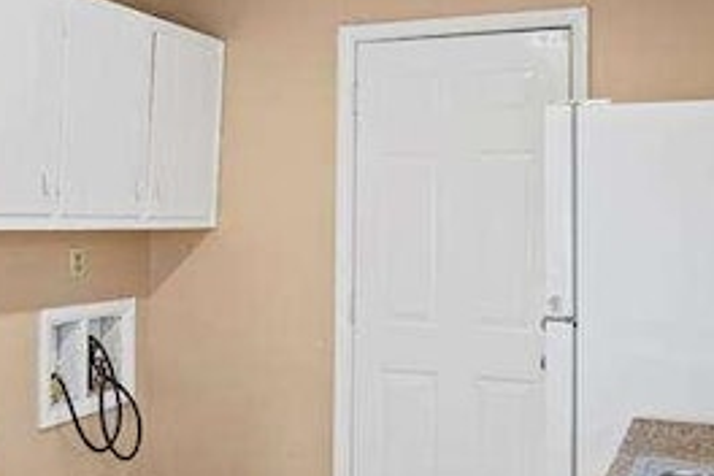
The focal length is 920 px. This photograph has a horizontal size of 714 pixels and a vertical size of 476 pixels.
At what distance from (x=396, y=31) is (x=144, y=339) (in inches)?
66.8

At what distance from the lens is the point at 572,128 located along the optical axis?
258cm

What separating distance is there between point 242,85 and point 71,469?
5.51 ft

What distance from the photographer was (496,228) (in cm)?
345

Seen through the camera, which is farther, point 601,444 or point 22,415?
point 22,415

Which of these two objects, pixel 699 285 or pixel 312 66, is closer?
pixel 699 285

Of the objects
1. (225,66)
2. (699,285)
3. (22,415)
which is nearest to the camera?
(699,285)

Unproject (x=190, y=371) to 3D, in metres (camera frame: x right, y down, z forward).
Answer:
(-0.71, 0.57, 3.95)

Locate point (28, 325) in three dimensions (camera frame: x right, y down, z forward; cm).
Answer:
(-118, 31, 329)

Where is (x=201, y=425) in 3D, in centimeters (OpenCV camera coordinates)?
(-66, 80, 393)

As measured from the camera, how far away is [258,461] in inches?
151

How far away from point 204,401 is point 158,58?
1.46 meters

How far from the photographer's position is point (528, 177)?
3397 millimetres

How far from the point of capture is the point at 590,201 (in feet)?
8.36

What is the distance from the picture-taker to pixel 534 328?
11.1 ft

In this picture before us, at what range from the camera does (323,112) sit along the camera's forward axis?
372 centimetres

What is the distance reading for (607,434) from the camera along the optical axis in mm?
2516

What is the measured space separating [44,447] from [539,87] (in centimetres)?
225

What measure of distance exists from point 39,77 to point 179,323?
55.4 inches

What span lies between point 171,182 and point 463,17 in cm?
129

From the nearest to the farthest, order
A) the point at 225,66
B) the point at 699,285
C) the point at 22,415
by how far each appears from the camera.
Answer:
the point at 699,285 → the point at 22,415 → the point at 225,66

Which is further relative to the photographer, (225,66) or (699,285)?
(225,66)

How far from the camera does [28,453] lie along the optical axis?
10.8 ft
